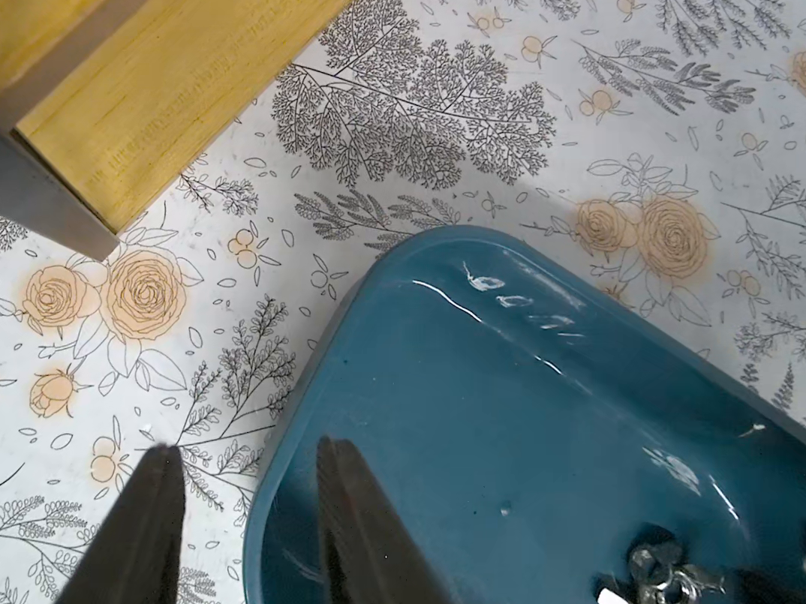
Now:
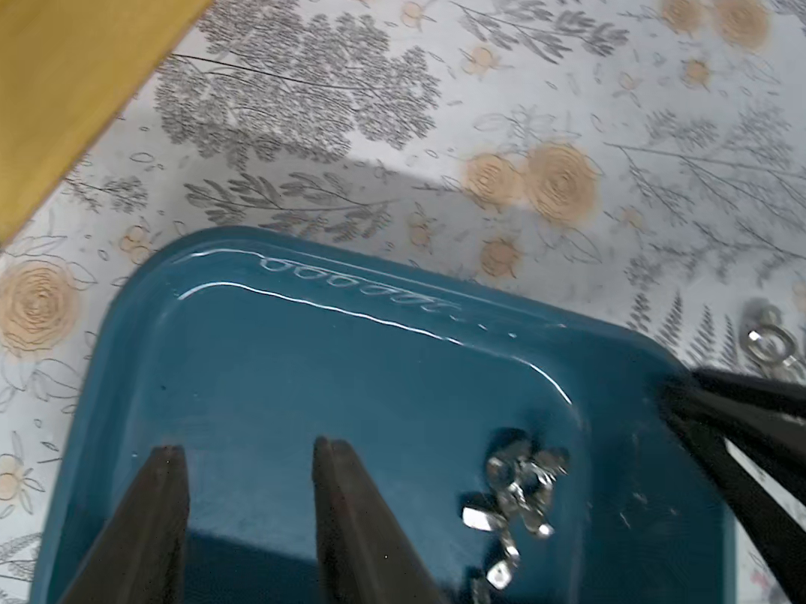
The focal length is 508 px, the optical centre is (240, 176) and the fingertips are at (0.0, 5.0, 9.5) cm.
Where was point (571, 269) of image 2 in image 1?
[678, 329]
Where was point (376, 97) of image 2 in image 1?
[490, 129]
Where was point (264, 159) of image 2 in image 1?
[374, 178]
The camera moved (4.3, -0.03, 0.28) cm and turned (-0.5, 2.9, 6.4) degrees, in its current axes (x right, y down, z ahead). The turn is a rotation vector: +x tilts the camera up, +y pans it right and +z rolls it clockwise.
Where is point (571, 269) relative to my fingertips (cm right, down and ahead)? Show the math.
Match in image 1: (678, 329)
Lens distortion: small
With the camera's turn undone = (678, 329) rotated by (0.5, -2.9, -6.4) degrees = (647, 272)
Disparity in x = 647 - 571 = 76 px
Pixels from centre = 647 - 240 = 407 px
Depth = (focal length × move right - pixels from centre × move ahead) / disparity = (508 × 4.3 - 407 × 0.28) / 76 = (2184.4 - 113.96) / 76 = 2070.44 / 76 = 27.2 cm
Right of the camera ≈ 17.7 cm
Down from the camera ≈ 4.6 cm
Offset = (right, down, depth) - fingertips = (17.7, 4.6, 27.2) - (0.0, 5.0, 9.5) = (17.7, -0.4, 17.7) cm
Would the fingertips close on that exact spot? no
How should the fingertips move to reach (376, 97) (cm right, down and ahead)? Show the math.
Match in image 1: (490, 129)
Lens distortion: small
With the camera's turn undone = (490, 129) rotated by (0.5, -2.9, -6.4) degrees = (452, 100)
Disparity in x = 452 - 376 = 76 px
Pixels from centre = 452 - 240 = 212 px
Depth = (focal length × move right - pixels from centre × move ahead) / disparity = (508 × 4.3 - 212 × 0.28) / 76 = (2184.4 - 59.36) / 76 = 2125.04 / 76 = 28.0 cm
Right of the camera ≈ 7.4 cm
Down from the camera ≈ -4.1 cm
Offset = (right, down, depth) - fingertips = (7.4, -4.1, 28.0) - (0.0, 5.0, 9.5) = (7.4, -9.1, 18.5) cm
Would the fingertips close on that exact spot? no
